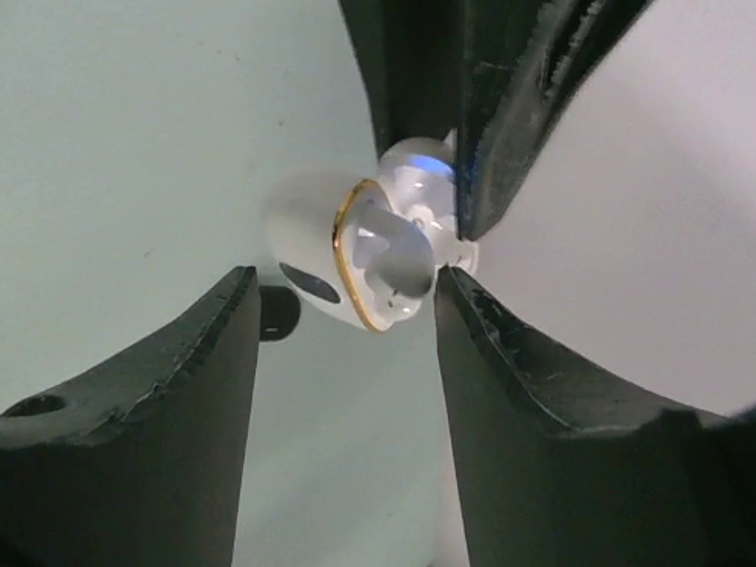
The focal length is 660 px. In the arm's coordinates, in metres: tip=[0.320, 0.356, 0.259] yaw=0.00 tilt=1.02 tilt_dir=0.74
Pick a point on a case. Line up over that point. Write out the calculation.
Case: at (371, 241)
Going straight down, the gripper lands at: (316, 265)
Offset right in the picture ≈ 0.010 m
Offset up in the picture ≈ 0.005 m
Picture right, in the arm's axes = (cos(yaw), sin(yaw)) = (cos(0.00), sin(0.00)) = (1.000, 0.000)
Picture up, in the arm's axes = (-sin(yaw), cos(yaw)) = (0.000, 1.000)
Move = offset right × picture right + offset up × picture up = 0.010 × (1.000, 0.000) + 0.005 × (0.000, 1.000) = (0.010, 0.005) m
Target = tip + move = (0.320, 0.356) + (0.010, 0.005) = (0.330, 0.361) m
Distance to move = √(0.010² + 0.005²) = 0.011 m
Lined up before moving (within 0.02 m)? 0.011 < 0.02, so yes
